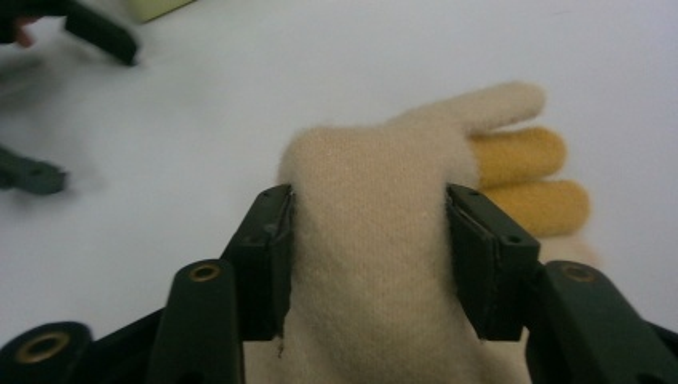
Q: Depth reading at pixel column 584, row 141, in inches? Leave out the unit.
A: 7
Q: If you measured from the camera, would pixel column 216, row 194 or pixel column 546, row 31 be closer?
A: pixel column 216, row 194
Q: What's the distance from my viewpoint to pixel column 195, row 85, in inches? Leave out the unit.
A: 8
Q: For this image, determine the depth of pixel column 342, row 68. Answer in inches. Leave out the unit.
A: 8
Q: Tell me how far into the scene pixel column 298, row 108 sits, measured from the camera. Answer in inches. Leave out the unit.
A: 8
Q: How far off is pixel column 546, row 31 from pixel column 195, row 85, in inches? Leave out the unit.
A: 9
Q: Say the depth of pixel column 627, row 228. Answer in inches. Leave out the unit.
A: 6
